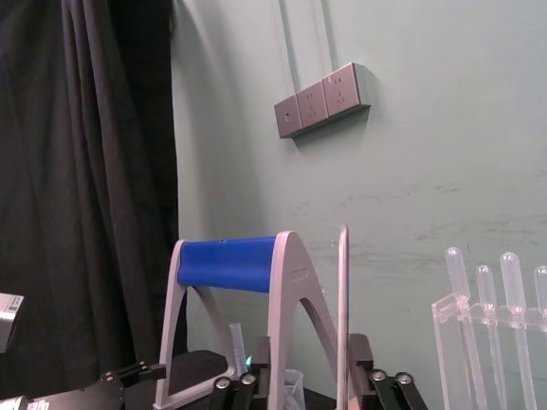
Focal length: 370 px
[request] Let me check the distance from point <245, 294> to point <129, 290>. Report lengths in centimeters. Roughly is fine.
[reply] 36 cm
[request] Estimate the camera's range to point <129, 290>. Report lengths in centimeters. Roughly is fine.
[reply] 97 cm
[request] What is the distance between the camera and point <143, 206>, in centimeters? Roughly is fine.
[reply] 101 cm
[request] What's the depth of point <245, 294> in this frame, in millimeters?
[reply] 1191 mm
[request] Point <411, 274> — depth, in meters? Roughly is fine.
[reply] 0.73 m
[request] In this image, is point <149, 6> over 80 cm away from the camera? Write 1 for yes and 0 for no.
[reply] 1
